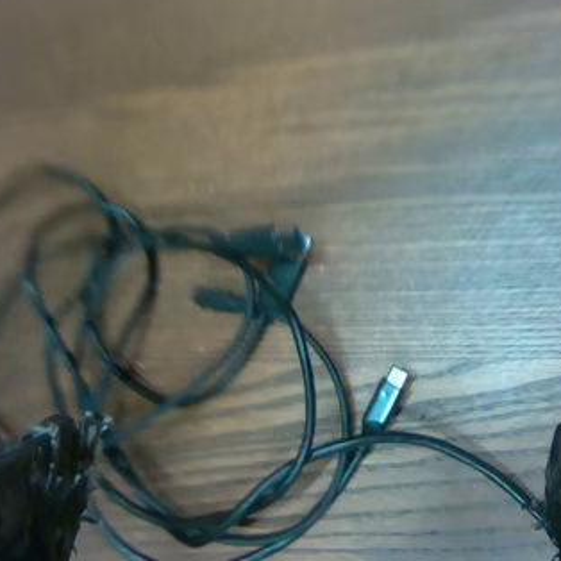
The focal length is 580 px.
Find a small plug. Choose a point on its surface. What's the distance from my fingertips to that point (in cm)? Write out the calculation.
Where the fingertips would meet: pixel (324, 449), depth ~ 9.5 cm
Small plug: pixel (385, 406), depth ~ 25.1 cm
Forward = object depth - fingertip depth = 25.1 - 9.5 = 15.6 cm
Right of the fingertips ~ 2.6 cm
Down from the fingertips ~ 3.9 cm
Straight-line distance = sqrt(forward**2 + right**2 + down**2) = sqrt(15.6**2 + 2.6**2 + 3.9**2) = 16.3 cm
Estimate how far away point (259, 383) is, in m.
0.279
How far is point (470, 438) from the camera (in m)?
0.245
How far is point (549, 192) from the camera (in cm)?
25.5
